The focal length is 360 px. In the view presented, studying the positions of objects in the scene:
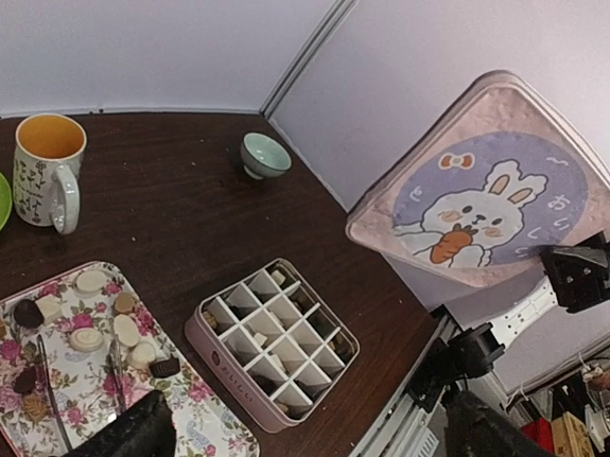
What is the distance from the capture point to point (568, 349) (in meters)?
0.642

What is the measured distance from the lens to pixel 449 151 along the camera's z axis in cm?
21.1

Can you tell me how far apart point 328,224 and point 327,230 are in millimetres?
23

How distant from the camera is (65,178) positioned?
322 mm

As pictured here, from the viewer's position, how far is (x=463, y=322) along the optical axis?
2.645 ft

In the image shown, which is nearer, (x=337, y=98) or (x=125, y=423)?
(x=125, y=423)

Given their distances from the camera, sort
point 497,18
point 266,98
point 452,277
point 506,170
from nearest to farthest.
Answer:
point 506,170 < point 452,277 < point 497,18 < point 266,98

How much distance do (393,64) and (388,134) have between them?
0.172 m

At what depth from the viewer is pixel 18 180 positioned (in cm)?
32.1

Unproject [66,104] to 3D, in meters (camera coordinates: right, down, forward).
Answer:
(-0.436, -0.227, 0.527)

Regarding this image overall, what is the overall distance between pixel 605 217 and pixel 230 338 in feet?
1.392

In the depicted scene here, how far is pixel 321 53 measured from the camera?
86.5 centimetres

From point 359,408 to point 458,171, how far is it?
16.15 inches

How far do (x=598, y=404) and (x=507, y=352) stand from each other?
2.840 feet

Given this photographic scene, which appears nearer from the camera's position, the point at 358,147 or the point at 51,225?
the point at 51,225

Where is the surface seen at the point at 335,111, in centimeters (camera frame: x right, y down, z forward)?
(7.9, -29.9, 88.3)

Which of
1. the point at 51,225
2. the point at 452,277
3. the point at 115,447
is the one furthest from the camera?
the point at 51,225

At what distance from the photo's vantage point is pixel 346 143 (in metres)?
0.887

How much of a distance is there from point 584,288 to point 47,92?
807 mm

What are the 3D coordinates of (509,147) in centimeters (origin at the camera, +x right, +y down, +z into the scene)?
(13.1, -5.2, 20.0)

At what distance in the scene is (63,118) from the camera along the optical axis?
0.353m

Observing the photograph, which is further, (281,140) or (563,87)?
(281,140)

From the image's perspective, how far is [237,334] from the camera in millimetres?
419
